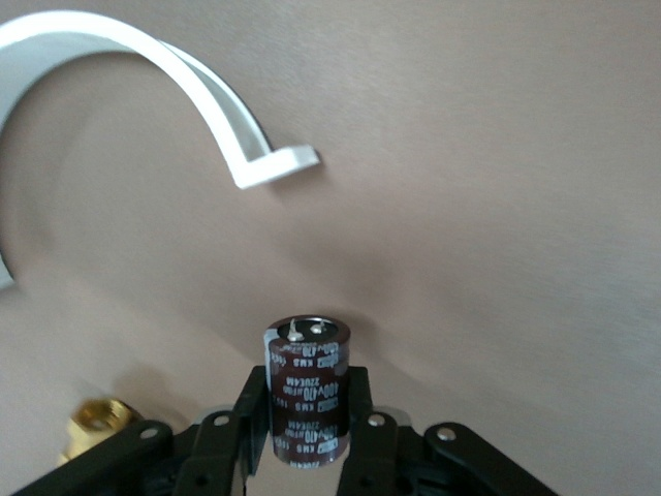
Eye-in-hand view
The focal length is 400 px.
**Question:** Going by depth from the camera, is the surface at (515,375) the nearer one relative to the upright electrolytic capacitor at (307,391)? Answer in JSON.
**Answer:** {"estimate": false}

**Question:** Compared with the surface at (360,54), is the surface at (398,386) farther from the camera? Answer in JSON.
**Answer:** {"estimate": true}

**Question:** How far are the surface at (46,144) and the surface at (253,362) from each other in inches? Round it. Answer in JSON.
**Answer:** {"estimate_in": 6}

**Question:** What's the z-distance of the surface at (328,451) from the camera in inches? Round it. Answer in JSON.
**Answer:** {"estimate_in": 5}

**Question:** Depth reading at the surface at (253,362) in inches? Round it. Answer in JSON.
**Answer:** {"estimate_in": 7}

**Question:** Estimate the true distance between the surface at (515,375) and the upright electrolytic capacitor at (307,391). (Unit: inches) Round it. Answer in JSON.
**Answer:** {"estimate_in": 4}

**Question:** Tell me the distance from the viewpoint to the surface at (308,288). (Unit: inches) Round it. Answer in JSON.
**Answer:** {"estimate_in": 7}

